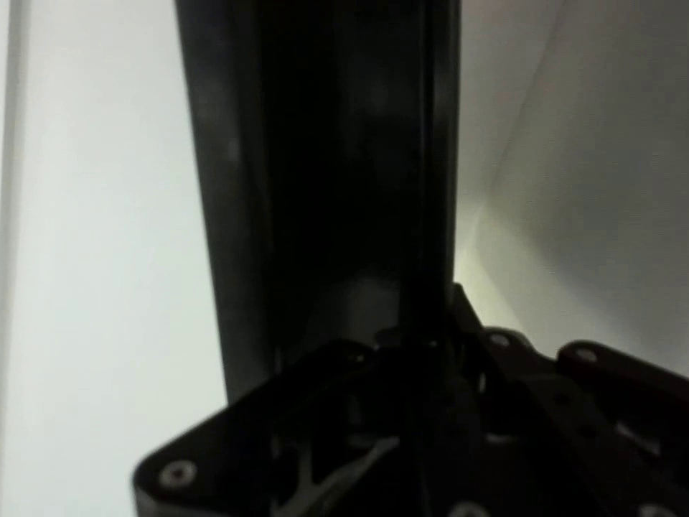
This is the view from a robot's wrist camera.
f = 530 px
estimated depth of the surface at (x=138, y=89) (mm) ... 576
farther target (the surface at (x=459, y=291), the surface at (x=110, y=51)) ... surface at (x=110, y=51)
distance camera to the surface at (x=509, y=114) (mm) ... 610
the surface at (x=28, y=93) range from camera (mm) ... 577
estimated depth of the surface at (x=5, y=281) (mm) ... 676
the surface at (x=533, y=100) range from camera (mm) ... 600
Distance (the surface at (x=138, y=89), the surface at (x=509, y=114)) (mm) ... 418
